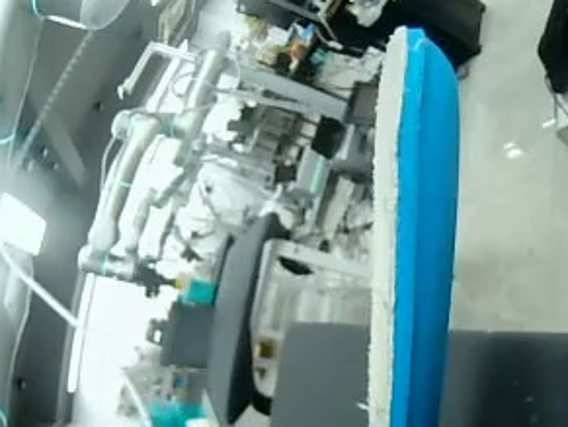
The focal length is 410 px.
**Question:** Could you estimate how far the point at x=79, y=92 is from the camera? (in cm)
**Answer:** 425.6

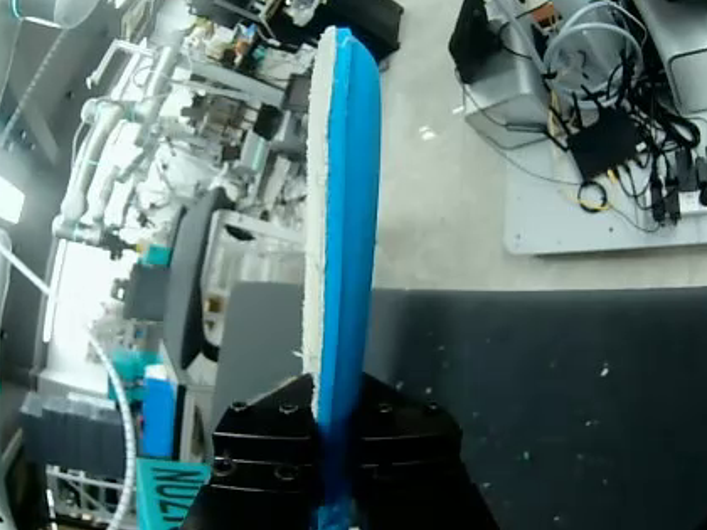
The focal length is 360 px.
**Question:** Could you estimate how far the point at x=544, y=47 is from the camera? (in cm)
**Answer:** 76.5

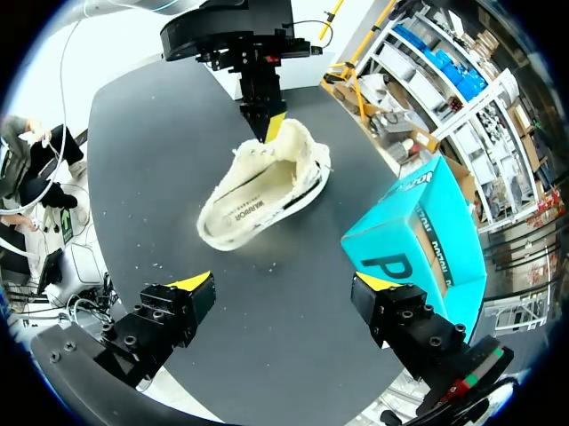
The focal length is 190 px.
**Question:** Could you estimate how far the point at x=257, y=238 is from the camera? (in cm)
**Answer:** 29.6

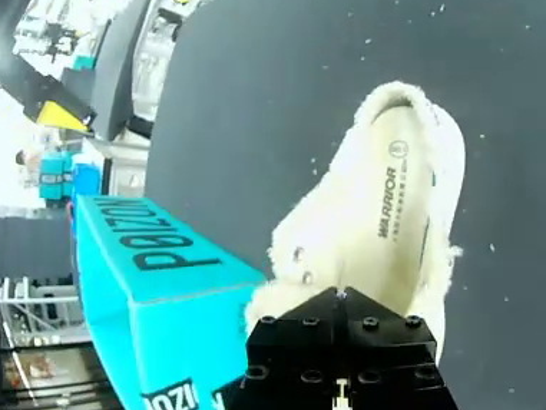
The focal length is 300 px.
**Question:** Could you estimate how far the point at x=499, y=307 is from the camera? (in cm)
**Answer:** 16.1

